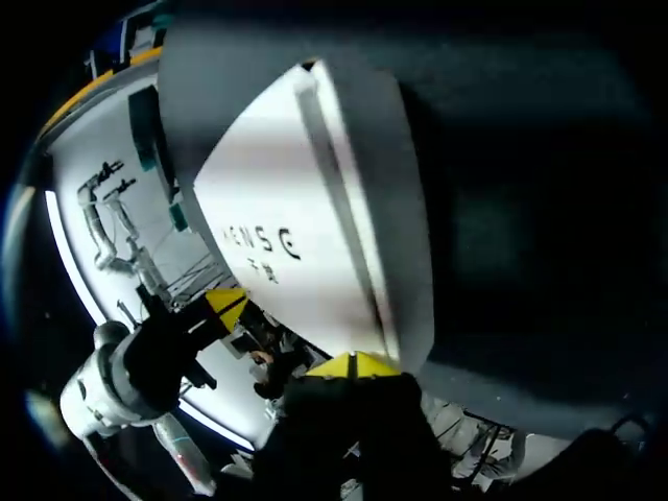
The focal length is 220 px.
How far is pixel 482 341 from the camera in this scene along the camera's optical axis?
9.6 centimetres

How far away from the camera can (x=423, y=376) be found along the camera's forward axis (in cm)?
15.6

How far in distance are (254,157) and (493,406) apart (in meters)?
0.215

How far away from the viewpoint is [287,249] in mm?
93

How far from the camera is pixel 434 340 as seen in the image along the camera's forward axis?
12.2 centimetres

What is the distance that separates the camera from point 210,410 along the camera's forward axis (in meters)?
2.596

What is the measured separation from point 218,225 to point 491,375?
23.1 centimetres

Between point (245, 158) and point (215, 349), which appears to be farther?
point (215, 349)

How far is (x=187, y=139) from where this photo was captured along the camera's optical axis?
0.793ft

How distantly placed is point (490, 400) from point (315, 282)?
0.499 feet

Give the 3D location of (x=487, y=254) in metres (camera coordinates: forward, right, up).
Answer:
(0.073, 0.054, 0.005)

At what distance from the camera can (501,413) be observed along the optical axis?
0.371 feet

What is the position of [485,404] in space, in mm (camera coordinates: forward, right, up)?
(121, 107, -107)

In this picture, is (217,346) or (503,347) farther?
(217,346)

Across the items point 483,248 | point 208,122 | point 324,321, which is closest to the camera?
point 483,248

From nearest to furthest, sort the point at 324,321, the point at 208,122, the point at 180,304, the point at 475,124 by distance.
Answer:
1. the point at 475,124
2. the point at 324,321
3. the point at 208,122
4. the point at 180,304

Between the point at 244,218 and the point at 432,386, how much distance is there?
187mm

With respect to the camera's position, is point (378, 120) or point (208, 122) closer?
point (378, 120)

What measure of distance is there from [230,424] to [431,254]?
4.669 m

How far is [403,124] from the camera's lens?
0.060 m

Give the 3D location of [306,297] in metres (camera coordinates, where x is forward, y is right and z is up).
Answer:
(0.111, -0.022, -0.016)

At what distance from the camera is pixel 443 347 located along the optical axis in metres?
0.120

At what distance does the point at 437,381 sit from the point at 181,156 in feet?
1.873
